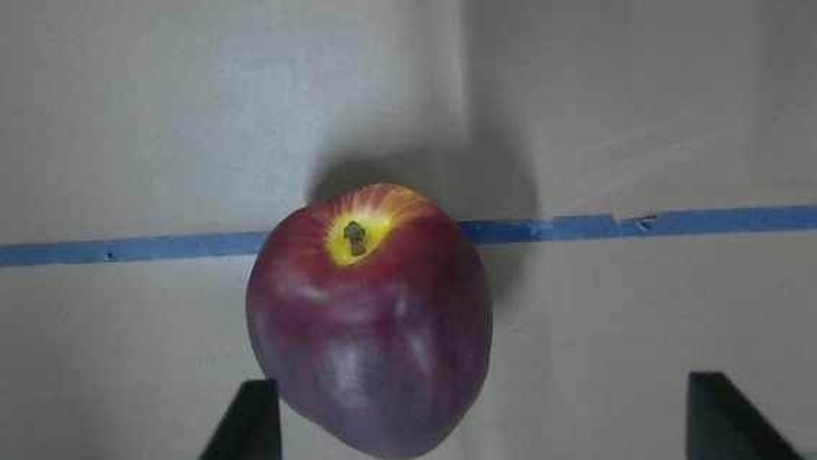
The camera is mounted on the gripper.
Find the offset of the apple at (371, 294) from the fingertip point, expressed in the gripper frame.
left: 2.8 cm, up: 1.5 cm and forward: 2.5 cm
